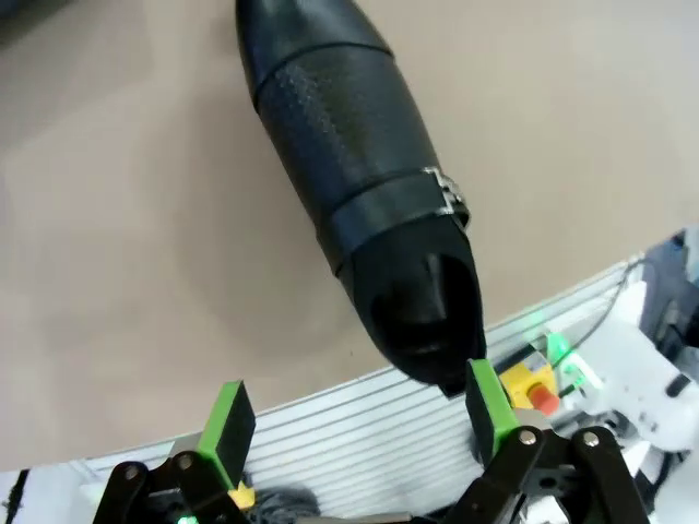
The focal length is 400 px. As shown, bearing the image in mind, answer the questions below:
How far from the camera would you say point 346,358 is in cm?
31.8

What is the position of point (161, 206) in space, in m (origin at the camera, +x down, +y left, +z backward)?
(-0.039, 0.120, -0.228)

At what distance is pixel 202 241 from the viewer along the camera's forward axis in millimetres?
246

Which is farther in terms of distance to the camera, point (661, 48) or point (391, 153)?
point (661, 48)

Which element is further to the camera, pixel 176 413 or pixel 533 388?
pixel 533 388

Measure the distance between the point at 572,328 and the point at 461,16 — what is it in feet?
1.764

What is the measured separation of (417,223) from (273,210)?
110 mm

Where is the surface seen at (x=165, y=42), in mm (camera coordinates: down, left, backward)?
(-131, 107, -185)

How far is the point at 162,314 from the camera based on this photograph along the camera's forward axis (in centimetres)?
26.1

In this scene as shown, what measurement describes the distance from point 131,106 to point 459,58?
0.687 feet

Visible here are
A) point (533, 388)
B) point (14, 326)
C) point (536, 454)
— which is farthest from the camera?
point (533, 388)

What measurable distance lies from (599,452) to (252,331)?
24.6cm

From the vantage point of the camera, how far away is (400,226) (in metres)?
0.174

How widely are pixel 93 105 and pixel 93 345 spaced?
0.177m

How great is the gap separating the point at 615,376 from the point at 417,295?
501 millimetres

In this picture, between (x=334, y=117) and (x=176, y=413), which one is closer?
(x=334, y=117)

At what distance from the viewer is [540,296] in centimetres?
34.5

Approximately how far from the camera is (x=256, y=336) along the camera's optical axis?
0.288m

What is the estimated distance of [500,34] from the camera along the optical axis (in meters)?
0.229

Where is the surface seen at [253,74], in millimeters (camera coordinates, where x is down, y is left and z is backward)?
(-98, 49, -180)

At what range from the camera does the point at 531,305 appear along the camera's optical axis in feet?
1.140

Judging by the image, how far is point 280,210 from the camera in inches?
9.83

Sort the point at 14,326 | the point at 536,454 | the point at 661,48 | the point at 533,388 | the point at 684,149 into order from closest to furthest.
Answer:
the point at 536,454, the point at 14,326, the point at 661,48, the point at 684,149, the point at 533,388
